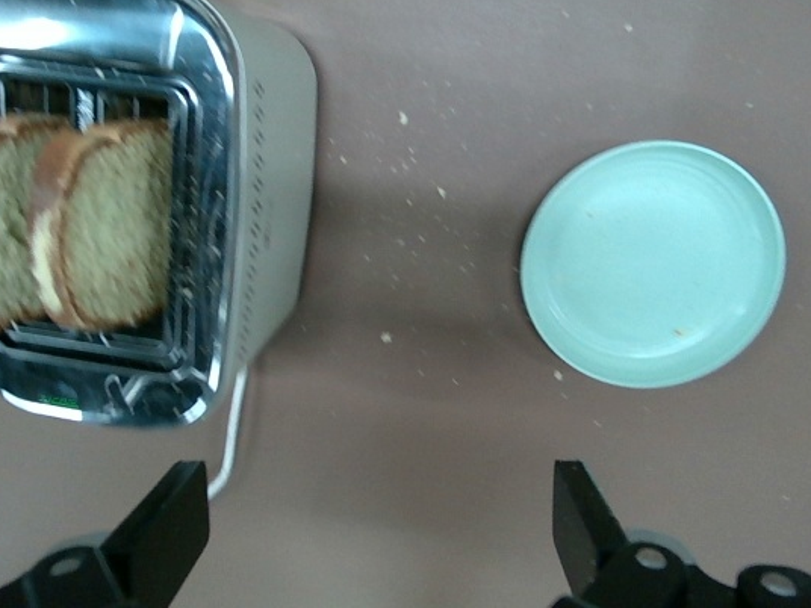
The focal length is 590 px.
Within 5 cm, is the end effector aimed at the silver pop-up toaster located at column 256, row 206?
No.
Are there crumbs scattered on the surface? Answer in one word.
Yes
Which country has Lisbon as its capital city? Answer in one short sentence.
Lisbon is the capital of Portugal.
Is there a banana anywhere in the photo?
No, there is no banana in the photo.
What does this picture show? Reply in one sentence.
A toaster holding two slices of bread sits near an empty light turquoise plate on a crumb-strewn brownish surface, with two black gripper parts at the bottom edge.
